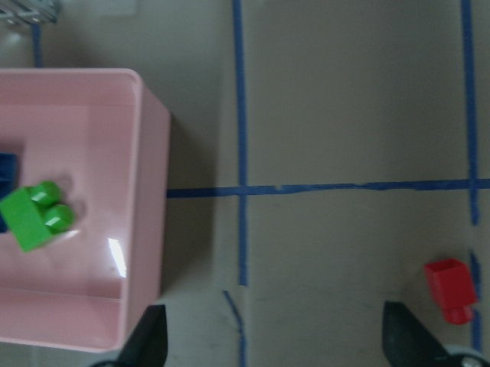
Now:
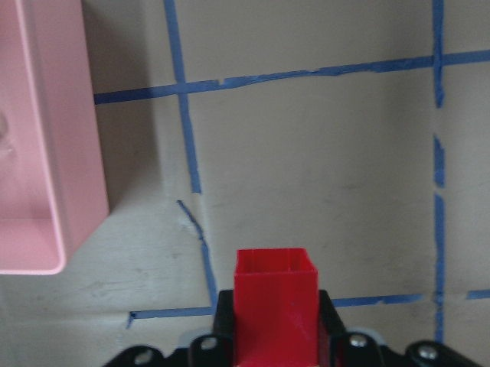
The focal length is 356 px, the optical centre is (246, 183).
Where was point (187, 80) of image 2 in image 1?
[248, 184]
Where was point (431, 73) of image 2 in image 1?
[467, 195]
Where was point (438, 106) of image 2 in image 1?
[474, 224]
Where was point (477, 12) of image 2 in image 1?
out of view
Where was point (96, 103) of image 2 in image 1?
[168, 197]
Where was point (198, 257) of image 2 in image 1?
[238, 350]
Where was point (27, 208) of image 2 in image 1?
[83, 284]
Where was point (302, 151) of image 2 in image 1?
[346, 254]
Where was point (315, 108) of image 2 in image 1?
[360, 217]
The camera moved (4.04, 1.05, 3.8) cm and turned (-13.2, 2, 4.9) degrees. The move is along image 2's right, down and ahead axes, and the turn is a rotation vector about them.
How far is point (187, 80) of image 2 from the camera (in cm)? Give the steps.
Match in image 1: (248, 184)
Lens distortion: small
Without the rotation = (248, 184) rotated by (13.2, -2, -4.9) degrees = (232, 101)
Parallax in x = 232 - 187 = 45 px
Pixels from centre = 232 - 246 = -14 px
Depth = (focal length * move right - pixels from centre * move ahead) / parallax = (356 * 4.04 - (-14) * 3.8) / 45 = (1438.24 - (-53.2)) / 45 = 1491.44 / 45 = 33.1 cm
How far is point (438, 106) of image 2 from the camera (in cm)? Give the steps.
Match in image 1: (474, 224)
Lens distortion: small
Without the rotation = (474, 224) rotated by (13.2, -2, -4.9) degrees = (457, 123)
Parallax in x = 457 - 438 = 19 px
Pixels from centre = 457 - 246 = 211 px
Depth = (focal length * move right - pixels from centre * move ahead) / parallax = (356 * 4.04 - 211 * 3.8) / 19 = (1438.24 - 801.8) / 19 = 636.44 / 19 = 33.5 cm
